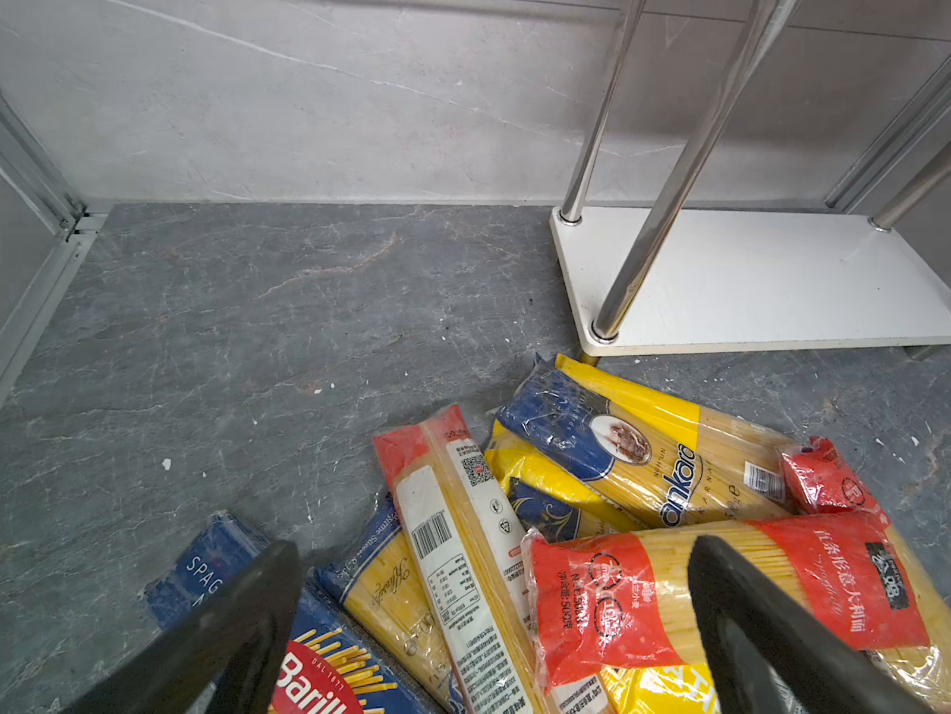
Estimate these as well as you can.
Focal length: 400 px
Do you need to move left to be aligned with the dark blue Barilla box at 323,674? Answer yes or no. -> Yes
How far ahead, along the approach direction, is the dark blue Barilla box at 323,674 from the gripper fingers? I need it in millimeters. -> Something like 75 mm.
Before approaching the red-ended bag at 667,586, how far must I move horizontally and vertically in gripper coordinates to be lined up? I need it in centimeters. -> Aligning the claw with the red-ended bag at 667,586 in gripper coordinates takes 11.2 cm right and 16.2 cm down.
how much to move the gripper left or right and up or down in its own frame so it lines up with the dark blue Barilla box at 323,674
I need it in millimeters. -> It's 107 mm left and 200 mm down in the gripper's frame.
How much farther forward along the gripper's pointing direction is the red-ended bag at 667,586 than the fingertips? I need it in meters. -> That'd be 0.101 m.
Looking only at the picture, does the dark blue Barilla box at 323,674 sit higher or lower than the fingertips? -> The dark blue Barilla box at 323,674 is lower in the picture.
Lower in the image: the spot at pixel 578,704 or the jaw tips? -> The spot at pixel 578,704 is lower in the image.
